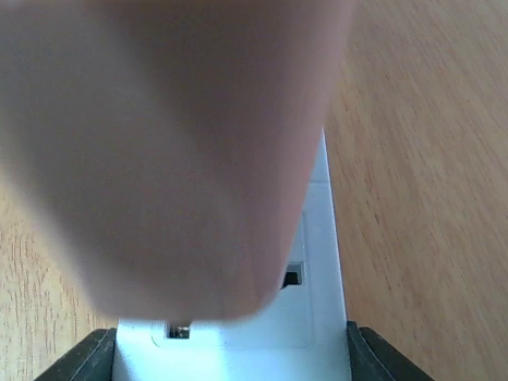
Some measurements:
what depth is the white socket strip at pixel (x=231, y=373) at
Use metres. 0.084
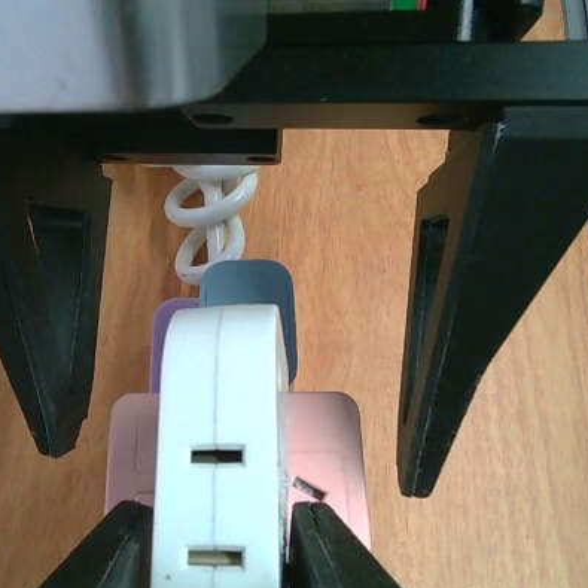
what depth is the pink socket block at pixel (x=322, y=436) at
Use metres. 0.135
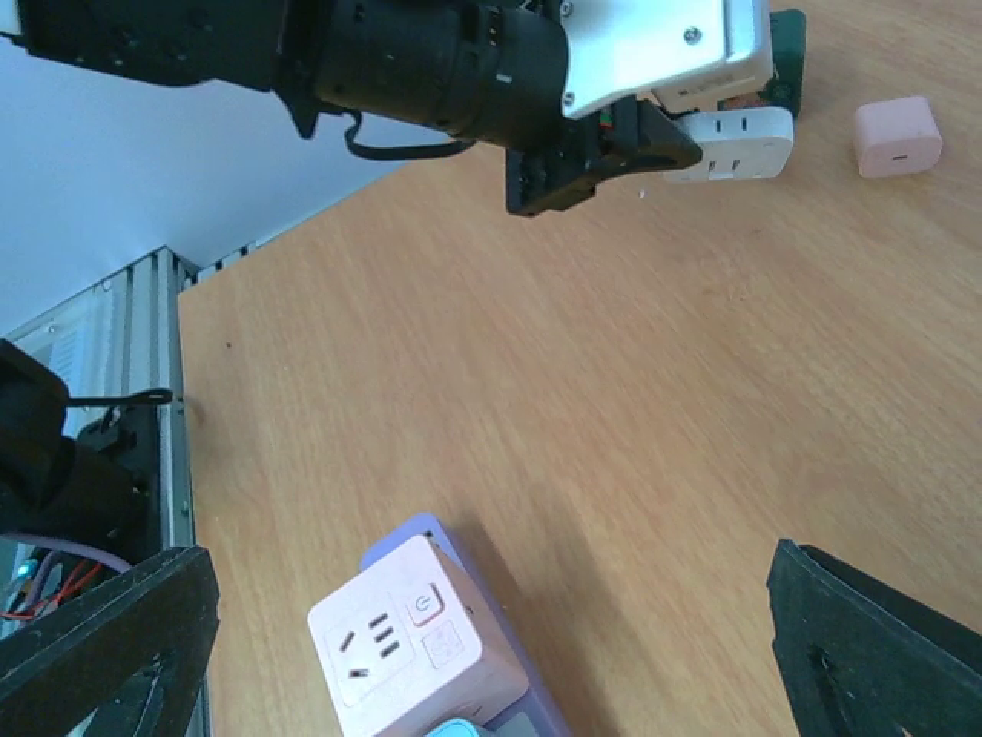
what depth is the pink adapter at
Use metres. 0.366
